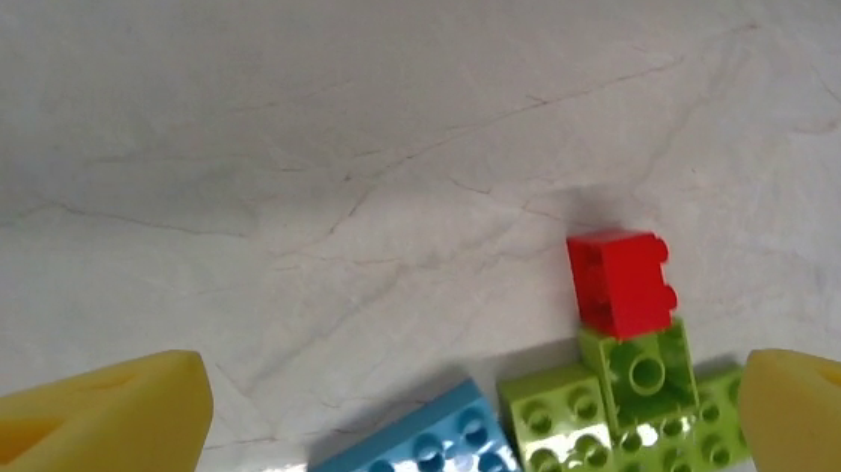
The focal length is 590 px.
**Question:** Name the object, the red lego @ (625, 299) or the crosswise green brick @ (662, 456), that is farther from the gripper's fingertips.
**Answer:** crosswise green brick

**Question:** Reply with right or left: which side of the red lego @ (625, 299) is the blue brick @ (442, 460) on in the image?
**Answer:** left

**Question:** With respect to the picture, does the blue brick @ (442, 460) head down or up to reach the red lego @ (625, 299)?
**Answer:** up

